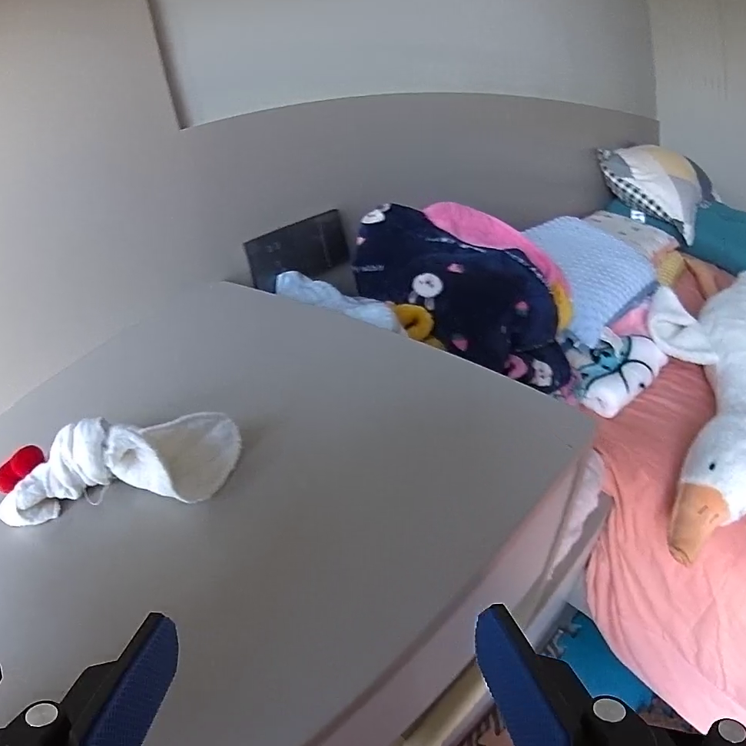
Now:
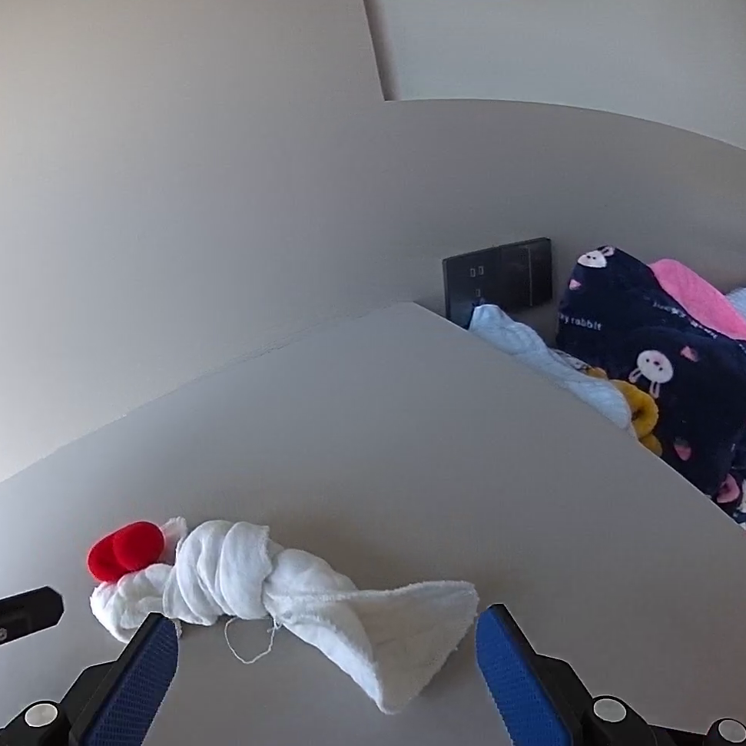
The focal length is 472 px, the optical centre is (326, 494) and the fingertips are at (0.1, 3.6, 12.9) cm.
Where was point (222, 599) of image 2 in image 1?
[80, 469]
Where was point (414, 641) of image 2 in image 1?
[201, 466]
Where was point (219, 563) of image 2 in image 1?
[75, 445]
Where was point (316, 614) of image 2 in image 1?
[129, 449]
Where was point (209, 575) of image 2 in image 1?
[69, 453]
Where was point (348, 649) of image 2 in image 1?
[152, 472]
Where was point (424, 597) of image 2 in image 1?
[195, 427]
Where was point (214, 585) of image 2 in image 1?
[73, 460]
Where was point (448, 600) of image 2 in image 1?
[217, 431]
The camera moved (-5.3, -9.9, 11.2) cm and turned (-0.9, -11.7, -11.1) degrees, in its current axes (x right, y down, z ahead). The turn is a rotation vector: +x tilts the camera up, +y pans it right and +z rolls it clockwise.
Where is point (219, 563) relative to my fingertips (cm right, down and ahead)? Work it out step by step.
In image 1: (75, 445)
Lens distortion: too large to triangulate
Depth ~ 21.1 cm
Right of the camera ~ -4.9 cm
Down from the camera ~ 3.2 cm
Offset = (right, down, depth) - fingertips = (-4.9, 3.2, 21.1) - (0.1, 3.6, 12.9) = (-5.0, -0.4, 8.2) cm
Between the fingers? no
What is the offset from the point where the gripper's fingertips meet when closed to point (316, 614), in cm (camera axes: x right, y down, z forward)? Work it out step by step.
In image 1: (129, 449)
Lens distortion: small
Without the rotation = (129, 449) rotated by (0.9, 11.7, 11.1) degrees = (246, 418)
Parallax in y = 418 - 614 = -196 px
Pixels from centre = 418 - 494 = -76 px
Depth = (focal length * move down - pixels from centre * move ahead) / parallax = (472 * (-9.9) - (-76) * 11.2) / (-196) = (-4672.8 - (-851.2)) / (-196) = -3821.6 / (-196) = 19.5 cm
Right of the camera = (x - centre x) * depth / focal length = (316 - 326) * 19.5 / 472 = -0.4 cm
Down from the camera = (y - centre y) * depth / focal length = (614 - 494) * 19.5 / 472 = 5.0 cm
Offset = (right, down, depth) - fingertips = (-0.4, 5.0, 19.5) - (0.1, 3.6, 12.9) = (-0.5, 1.4, 6.6) cm
Between the fingers? no
